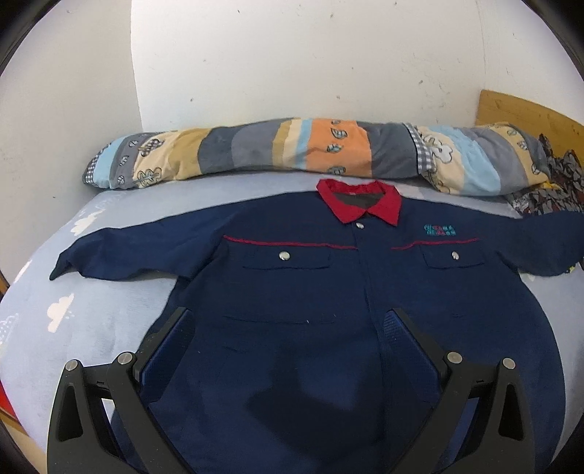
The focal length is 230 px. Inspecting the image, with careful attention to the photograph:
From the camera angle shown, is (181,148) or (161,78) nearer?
(181,148)

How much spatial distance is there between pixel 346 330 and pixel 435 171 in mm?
487

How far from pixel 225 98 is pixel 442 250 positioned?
1091mm

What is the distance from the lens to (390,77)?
0.76 m

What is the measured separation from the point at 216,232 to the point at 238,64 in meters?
0.95

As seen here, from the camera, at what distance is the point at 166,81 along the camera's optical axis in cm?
80.8

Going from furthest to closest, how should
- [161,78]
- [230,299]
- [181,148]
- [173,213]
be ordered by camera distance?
[161,78]
[181,148]
[173,213]
[230,299]

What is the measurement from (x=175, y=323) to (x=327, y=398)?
139 millimetres

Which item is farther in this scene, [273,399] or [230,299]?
[230,299]

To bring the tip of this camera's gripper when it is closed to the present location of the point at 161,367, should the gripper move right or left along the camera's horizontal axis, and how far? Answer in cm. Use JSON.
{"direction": "left", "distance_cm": 5.1}

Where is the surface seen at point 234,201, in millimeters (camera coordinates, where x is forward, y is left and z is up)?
(485, 125, 96)

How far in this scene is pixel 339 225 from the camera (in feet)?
1.21

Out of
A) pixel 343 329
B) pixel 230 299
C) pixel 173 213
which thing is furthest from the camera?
pixel 173 213

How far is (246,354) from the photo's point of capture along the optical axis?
7.44 inches

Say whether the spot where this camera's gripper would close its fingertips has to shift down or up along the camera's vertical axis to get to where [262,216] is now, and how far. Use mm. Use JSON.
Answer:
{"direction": "up", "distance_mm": 82}

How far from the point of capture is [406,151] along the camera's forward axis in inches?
18.09

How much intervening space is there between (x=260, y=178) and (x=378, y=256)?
0.39 metres

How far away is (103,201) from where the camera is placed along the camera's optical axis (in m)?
0.61

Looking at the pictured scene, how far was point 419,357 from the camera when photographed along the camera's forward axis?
68 mm

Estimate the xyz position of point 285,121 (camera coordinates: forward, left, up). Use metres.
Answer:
(0.594, 0.014, 0.363)

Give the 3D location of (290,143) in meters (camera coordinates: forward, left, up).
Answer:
(0.533, -0.001, 0.259)

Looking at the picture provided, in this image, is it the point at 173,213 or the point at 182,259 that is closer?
the point at 182,259

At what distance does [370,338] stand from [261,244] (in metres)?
0.20

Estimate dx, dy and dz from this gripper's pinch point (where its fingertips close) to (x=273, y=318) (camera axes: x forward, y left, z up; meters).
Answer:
(0.096, 0.017, -0.044)

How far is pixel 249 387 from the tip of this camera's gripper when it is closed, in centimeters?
10.0

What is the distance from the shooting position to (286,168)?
0.58m

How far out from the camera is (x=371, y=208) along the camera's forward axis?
39.5cm
